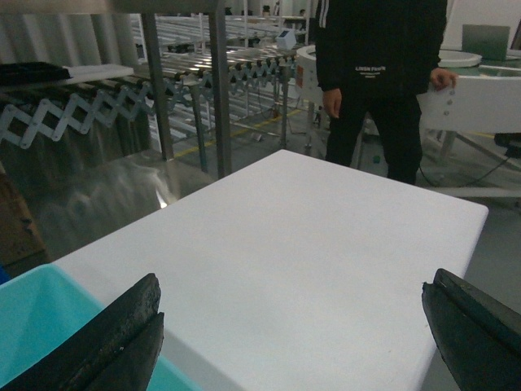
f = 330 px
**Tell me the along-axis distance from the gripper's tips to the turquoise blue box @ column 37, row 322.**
15.4 centimeters

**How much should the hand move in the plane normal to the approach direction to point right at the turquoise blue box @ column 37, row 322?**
24.3 centimeters to the left, 20.4 centimeters down

